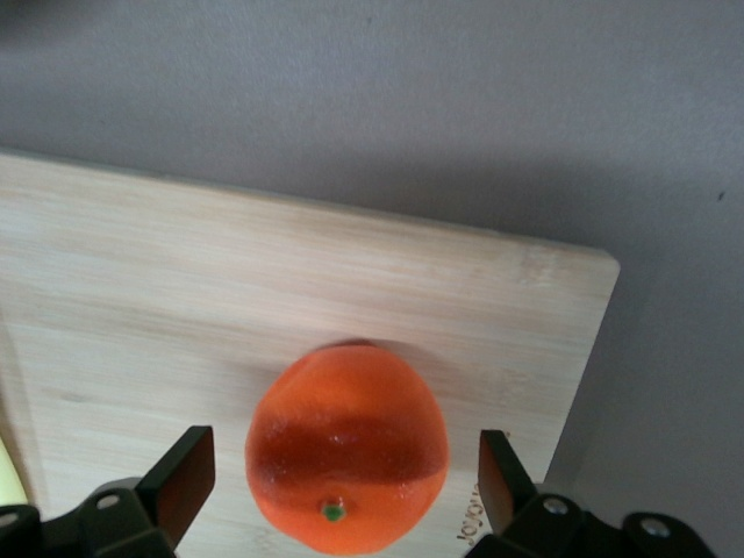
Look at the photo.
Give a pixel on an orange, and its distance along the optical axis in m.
x=347, y=448, 0.145 m
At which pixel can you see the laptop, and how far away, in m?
I can't tell, because I don't see any laptop.
